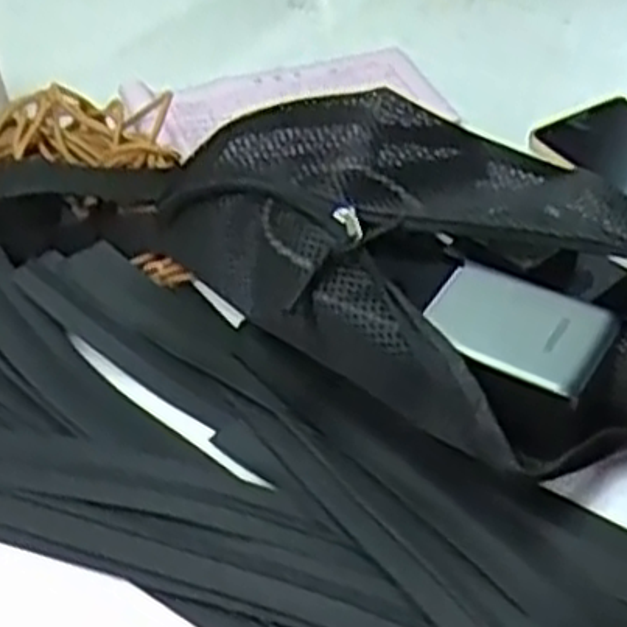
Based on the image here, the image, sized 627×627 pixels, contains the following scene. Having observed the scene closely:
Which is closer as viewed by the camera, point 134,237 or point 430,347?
point 430,347

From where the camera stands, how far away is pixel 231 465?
439 mm

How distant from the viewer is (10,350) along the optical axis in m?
0.49

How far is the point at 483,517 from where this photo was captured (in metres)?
0.40

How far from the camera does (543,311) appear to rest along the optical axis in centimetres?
43.1

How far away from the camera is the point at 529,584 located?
376mm

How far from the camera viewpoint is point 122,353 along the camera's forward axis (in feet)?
1.61

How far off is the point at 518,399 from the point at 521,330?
3.2 cm

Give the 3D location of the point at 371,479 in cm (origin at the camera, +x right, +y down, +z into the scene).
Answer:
(2.4, 6.9, 42.2)

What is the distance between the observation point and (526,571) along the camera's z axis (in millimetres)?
379

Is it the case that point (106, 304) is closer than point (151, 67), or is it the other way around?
point (106, 304)

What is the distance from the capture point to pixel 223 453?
0.45 m

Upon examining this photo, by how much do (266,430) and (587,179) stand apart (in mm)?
223

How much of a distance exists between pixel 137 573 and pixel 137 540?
0.52 inches

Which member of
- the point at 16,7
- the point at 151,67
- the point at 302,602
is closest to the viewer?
the point at 302,602

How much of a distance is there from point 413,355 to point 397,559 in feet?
0.27

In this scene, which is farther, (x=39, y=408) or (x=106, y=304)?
(x=106, y=304)

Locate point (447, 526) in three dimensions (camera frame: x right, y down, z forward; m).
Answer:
(0.052, 0.084, 0.396)

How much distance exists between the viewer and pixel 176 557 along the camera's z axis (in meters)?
0.40

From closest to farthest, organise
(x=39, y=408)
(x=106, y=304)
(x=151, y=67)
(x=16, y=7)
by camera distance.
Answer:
(x=39, y=408), (x=106, y=304), (x=151, y=67), (x=16, y=7)

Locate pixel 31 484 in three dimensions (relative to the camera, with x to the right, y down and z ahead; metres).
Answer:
(-0.117, 0.072, 0.433)

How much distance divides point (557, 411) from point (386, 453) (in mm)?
75

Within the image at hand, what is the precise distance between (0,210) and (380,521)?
10.14 inches
